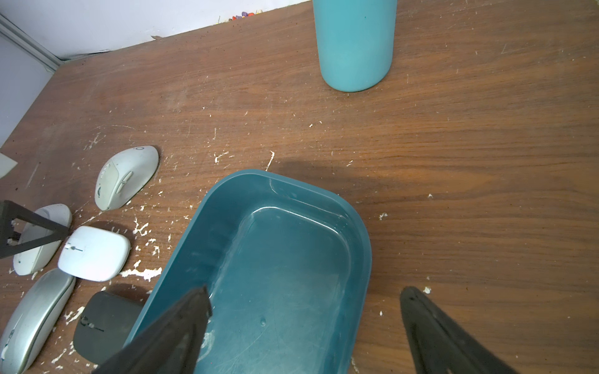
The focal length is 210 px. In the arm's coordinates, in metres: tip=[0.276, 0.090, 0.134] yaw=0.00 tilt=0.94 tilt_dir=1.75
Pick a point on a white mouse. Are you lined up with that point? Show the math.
White mouse: at (129, 169)
Where the gripper would land, going straight down: (331, 297)
Offset right in the image: about -0.276 m
Offset up in the image: about 0.149 m
Image right, in the arm's axes = (cos(yaw), sin(yaw)) = (cos(0.00), sin(0.00)) = (1.000, 0.000)
Image up, in the arm's axes = (-sin(yaw), cos(yaw)) = (0.000, 1.000)
Move = offset right * image right + offset up * image up = -0.276 * (1.000, 0.000) + 0.149 * (0.000, 1.000) = (-0.276, 0.149) m
New position = tip + move = (0.276, 0.090) + (-0.276, 0.149) = (0.000, 0.239) m
Distance to move = sqrt((-0.276)^2 + 0.149^2) = 0.314 m
Lined up (within 0.02 m)? 0.314 >= 0.02, so no
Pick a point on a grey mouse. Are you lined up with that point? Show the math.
Grey mouse: at (59, 282)
Where the gripper would land, going straight down: (331, 297)
Offset right in the image: about -0.345 m
Offset up in the image: about 0.012 m
Image right, in the arm's axes = (cos(yaw), sin(yaw)) = (cos(0.00), sin(0.00)) = (1.000, 0.000)
Image up, in the arm's axes = (-sin(yaw), cos(yaw)) = (0.000, 1.000)
Move = offset right * image right + offset up * image up = -0.345 * (1.000, 0.000) + 0.012 * (0.000, 1.000) = (-0.345, 0.012) m
New position = tip + move = (0.276, 0.090) + (-0.345, 0.012) = (-0.069, 0.102) m
Distance to move = sqrt((-0.345)^2 + 0.012^2) = 0.345 m
Lined up (within 0.02 m)? 0.345 >= 0.02, so no
